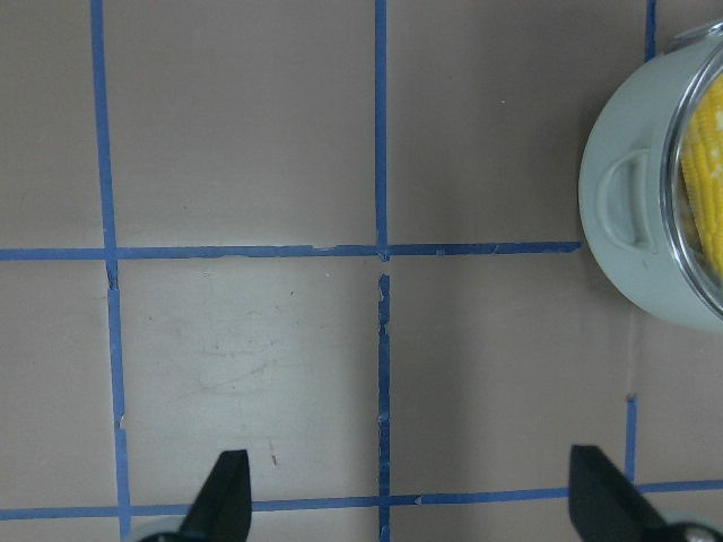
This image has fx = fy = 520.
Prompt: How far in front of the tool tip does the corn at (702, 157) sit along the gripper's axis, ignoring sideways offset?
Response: About 0.256 metres along the axis.

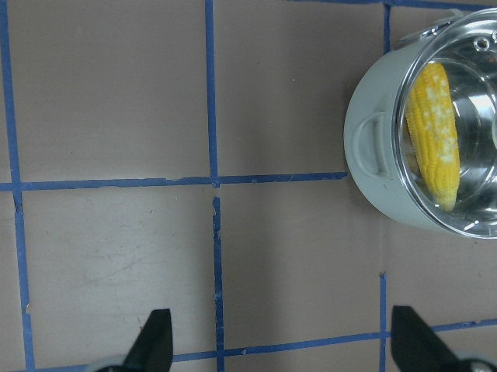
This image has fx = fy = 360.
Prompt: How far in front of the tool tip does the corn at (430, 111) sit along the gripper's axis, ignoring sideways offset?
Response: About 0.273 metres along the axis.

